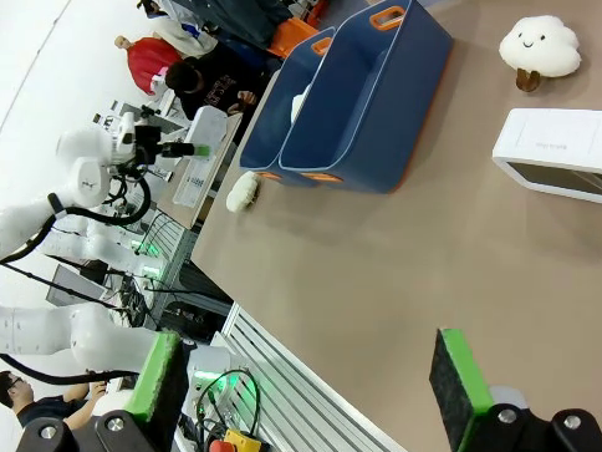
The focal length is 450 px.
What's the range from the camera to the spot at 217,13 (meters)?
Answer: Roughly 2.187 meters.
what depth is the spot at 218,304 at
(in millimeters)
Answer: Roughly 2462 millimeters.
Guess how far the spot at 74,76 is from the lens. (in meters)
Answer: Roughly 4.661 meters.
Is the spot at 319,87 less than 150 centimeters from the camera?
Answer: Yes.
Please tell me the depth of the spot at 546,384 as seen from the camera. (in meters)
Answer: Roughly 0.306 meters.
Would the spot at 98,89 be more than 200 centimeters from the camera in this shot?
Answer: Yes.
